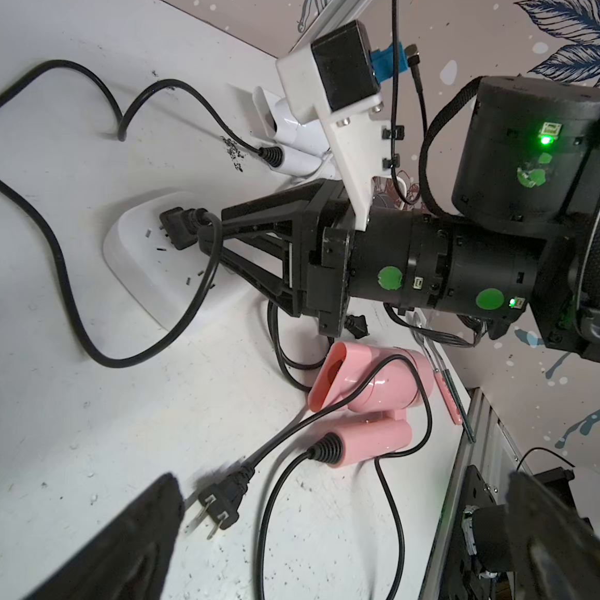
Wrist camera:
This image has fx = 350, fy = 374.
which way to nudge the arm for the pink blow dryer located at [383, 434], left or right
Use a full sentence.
With the gripper as reference, the pink blow dryer located at [383, 434] sits to the right.
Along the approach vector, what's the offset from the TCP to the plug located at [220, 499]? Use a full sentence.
Measured along the approach axis, the fingertips are short of the plug located at [220, 499] by 0.081 meters.
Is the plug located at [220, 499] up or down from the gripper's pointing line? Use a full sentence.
To aim directly at the plug located at [220, 499], the end effector must shift, in its own frame, down.
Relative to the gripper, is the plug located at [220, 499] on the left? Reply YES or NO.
YES.
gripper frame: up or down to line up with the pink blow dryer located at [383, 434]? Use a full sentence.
In the gripper's own frame, pointing straight at the pink blow dryer located at [383, 434] requires the gripper to move down.
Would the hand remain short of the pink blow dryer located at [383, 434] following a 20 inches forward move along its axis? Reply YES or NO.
NO.
